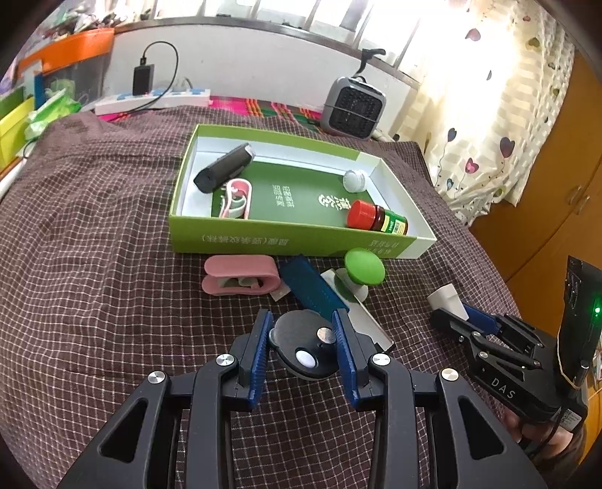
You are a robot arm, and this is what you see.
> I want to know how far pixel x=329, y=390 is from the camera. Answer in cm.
Roughly 12.3 centimetres
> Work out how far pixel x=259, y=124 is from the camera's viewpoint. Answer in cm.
Roughly 30.7 centimetres
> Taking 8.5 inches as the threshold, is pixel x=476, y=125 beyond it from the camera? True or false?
True
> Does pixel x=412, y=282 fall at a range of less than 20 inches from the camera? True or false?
True
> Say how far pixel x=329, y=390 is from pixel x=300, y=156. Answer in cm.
Roughly 24.6 centimetres
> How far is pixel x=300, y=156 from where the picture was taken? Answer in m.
Roughly 0.263 metres
